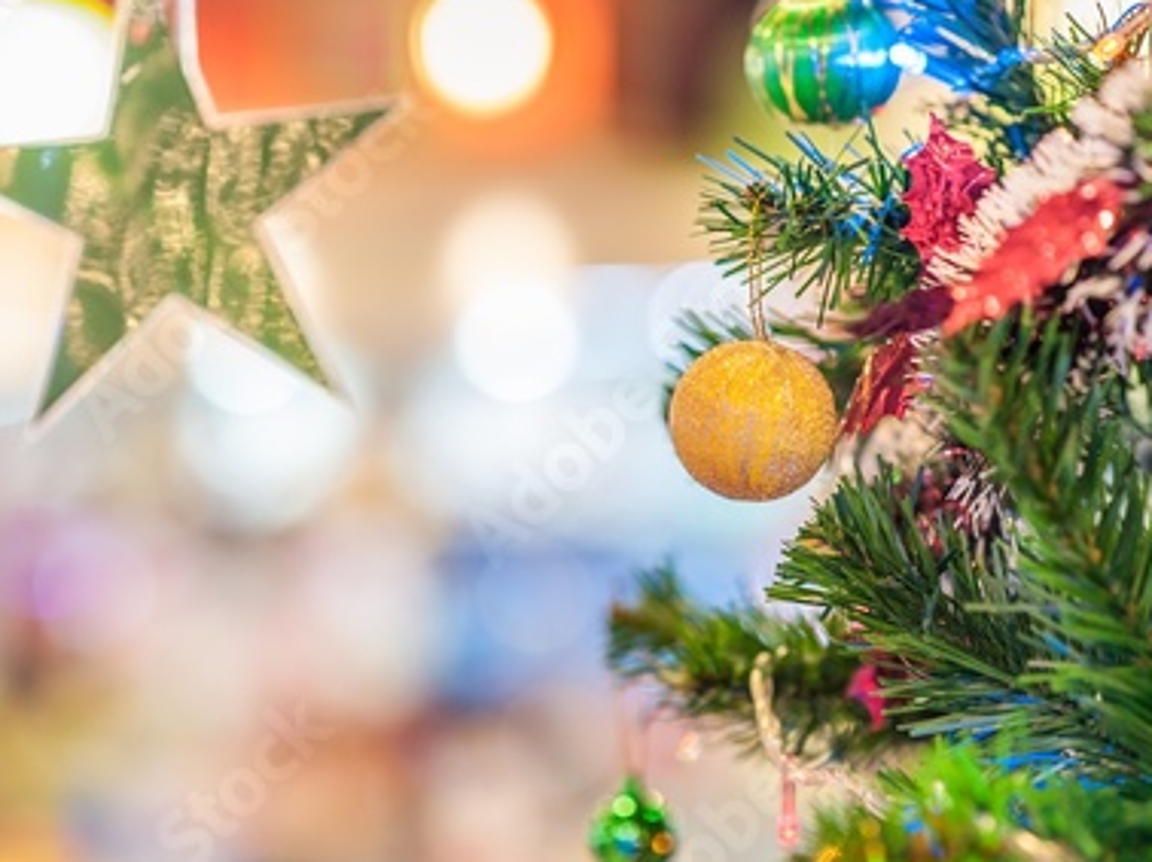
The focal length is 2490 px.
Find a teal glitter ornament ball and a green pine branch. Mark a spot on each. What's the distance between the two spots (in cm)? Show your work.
Teal glitter ornament ball: at (821, 59), depth ≈ 77.3 cm
Green pine branch: at (729, 662), depth ≈ 81.4 cm
Difference in the image plane ≈ 19.4 cm
Depth difference = 81.4 - 77.3 = 4.1 cm
Straight-line distance = √(difference in the image plane² + depth difference²) = √(19.4² + 4.1²) = 19.8 cm
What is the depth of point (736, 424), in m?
0.721
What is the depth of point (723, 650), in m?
0.816
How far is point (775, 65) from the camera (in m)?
0.786
